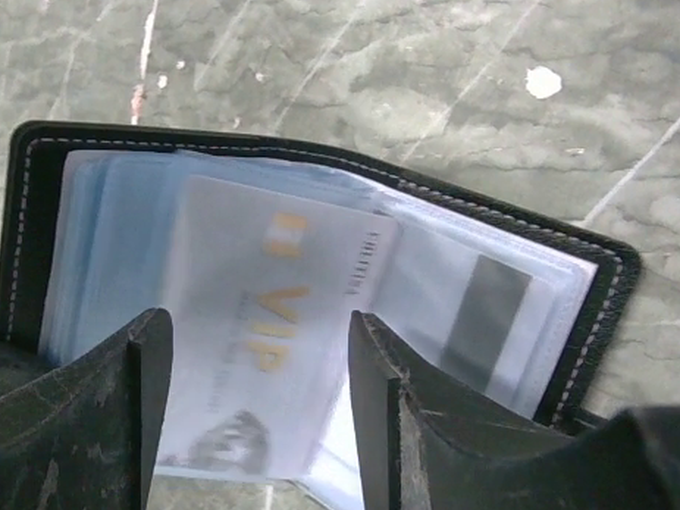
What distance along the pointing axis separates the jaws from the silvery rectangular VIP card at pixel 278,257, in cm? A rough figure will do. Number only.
2
